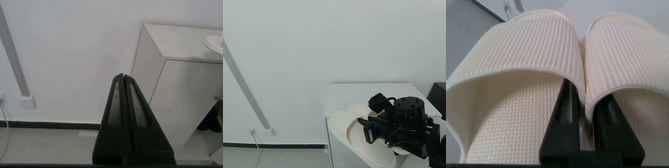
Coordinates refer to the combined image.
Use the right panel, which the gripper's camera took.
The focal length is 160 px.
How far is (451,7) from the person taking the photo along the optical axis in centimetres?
163.2

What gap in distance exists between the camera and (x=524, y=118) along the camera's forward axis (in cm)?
13.4

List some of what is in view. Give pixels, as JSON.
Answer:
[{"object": "slippers", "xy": [563, 54]}]

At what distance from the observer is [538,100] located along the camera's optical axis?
140 millimetres

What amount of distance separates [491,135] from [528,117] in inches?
1.22

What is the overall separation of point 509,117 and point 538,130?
0.029 m

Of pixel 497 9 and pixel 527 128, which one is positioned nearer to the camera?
pixel 527 128

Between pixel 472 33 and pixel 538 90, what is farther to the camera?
pixel 472 33

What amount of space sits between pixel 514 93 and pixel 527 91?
12mm

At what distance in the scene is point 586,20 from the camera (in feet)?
0.992

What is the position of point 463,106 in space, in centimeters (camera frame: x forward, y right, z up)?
(12.6, -7.2, -1.7)

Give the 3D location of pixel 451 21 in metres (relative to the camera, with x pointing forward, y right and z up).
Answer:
(1.570, -1.005, 0.592)

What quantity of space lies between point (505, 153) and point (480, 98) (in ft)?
0.176

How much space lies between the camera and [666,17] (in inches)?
11.48

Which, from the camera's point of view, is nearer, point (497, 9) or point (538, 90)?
point (538, 90)

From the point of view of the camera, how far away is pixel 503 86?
14.7 centimetres

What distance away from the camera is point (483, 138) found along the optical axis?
0.130 metres

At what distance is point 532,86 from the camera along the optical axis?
0.147 m
